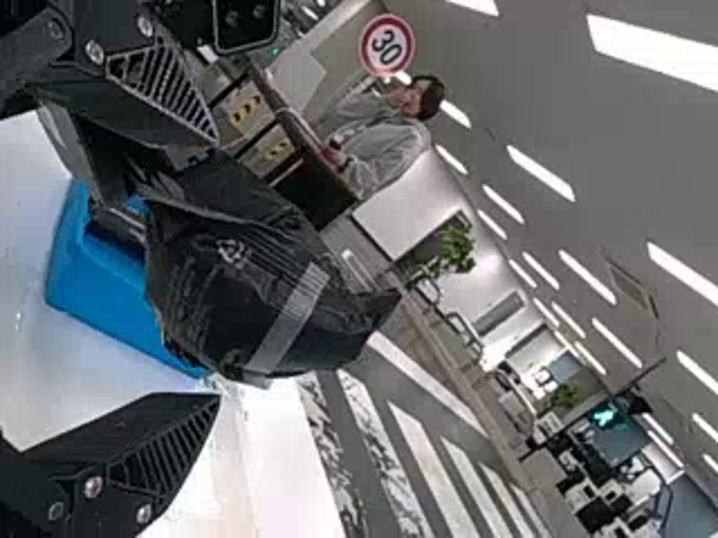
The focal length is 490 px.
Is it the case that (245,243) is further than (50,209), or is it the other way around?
(50,209)

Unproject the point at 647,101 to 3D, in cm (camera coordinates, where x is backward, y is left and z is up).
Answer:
(-315.4, -195.7, 113.6)

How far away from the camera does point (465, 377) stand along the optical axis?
697.6 cm

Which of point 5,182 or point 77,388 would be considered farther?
point 5,182

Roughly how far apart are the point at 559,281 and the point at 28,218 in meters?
7.57

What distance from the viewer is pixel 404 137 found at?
247.1 cm

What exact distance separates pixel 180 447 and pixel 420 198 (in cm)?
730.1

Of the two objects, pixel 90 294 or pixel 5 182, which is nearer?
pixel 90 294

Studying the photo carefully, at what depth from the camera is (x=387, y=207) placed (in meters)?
7.15

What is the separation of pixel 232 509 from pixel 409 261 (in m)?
6.86

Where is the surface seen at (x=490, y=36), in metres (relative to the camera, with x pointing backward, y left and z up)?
(-4.676, -1.293, 2.283)

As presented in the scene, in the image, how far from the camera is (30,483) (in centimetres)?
12.2

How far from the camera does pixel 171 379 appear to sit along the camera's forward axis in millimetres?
528

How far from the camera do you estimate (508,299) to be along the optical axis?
789.3 centimetres

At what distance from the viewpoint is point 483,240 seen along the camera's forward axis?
783.1 cm

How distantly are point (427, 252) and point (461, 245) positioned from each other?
1.677 feet

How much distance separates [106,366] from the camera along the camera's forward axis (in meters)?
0.46
